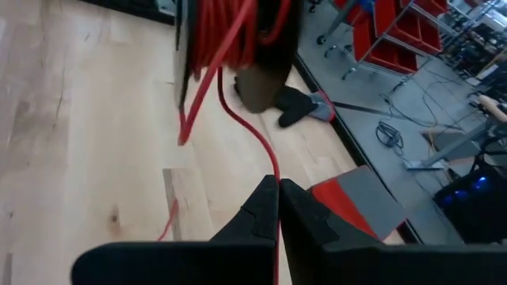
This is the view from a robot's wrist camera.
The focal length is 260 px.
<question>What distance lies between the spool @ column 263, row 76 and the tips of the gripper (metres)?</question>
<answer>0.047 m</answer>
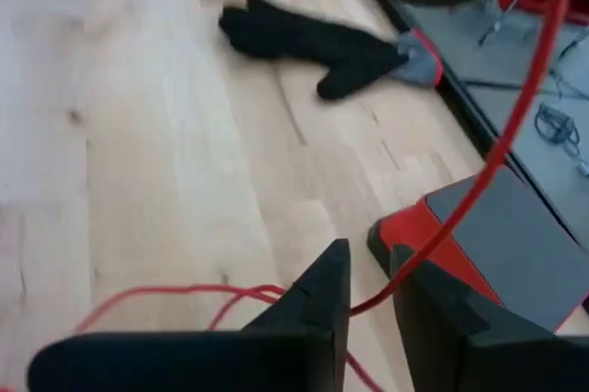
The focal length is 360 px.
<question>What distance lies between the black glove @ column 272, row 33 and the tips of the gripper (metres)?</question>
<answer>0.260 m</answer>
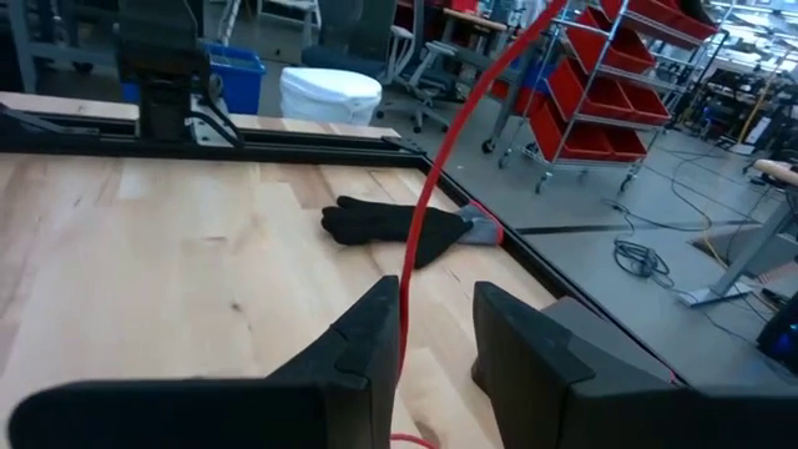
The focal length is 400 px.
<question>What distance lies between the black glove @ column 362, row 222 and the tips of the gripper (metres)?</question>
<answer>0.335 m</answer>
